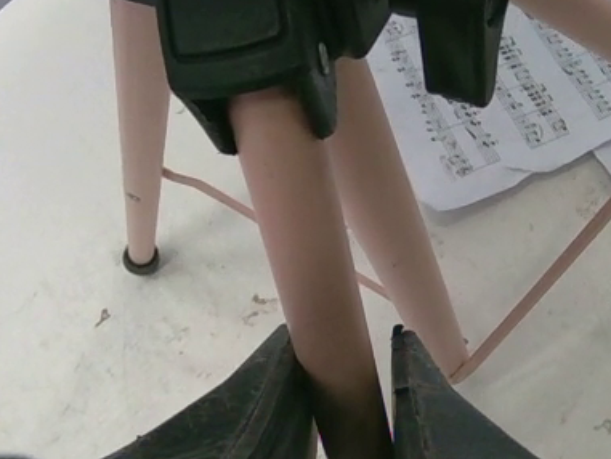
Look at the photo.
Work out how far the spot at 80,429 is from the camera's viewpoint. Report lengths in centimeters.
38.0 cm
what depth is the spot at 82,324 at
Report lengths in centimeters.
41.0 cm
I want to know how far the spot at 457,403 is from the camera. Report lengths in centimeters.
9.5 cm
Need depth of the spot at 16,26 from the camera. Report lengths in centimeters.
54.7 cm
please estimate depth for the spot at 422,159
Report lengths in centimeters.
38.3 cm
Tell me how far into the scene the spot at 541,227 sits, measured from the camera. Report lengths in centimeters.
34.6 cm
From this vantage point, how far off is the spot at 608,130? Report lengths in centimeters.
35.6 cm
